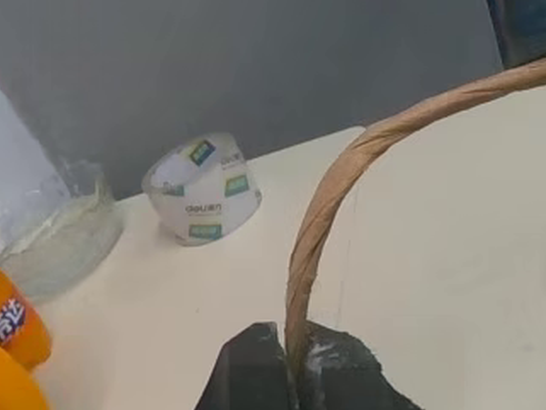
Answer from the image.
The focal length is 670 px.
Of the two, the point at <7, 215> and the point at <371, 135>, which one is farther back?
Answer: point at <7, 215>
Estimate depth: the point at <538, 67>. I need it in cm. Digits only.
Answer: 8.7
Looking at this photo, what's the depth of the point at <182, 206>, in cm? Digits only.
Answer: 54.8
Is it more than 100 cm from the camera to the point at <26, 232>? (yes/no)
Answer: no
